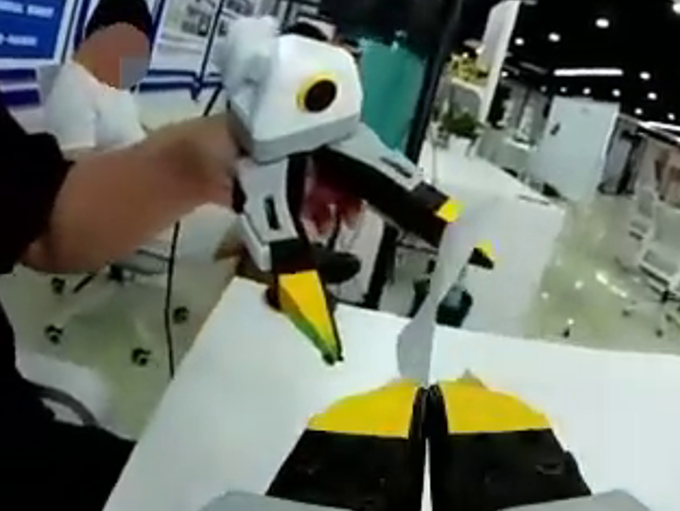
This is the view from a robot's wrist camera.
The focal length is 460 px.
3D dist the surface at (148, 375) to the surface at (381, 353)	3.7 feet
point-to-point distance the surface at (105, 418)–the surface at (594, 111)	8.7 feet
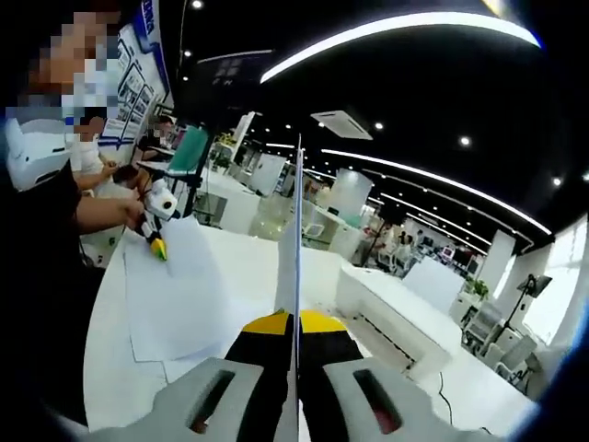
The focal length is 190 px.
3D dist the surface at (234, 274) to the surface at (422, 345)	1.7 feet
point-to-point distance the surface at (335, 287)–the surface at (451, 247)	18.7 feet
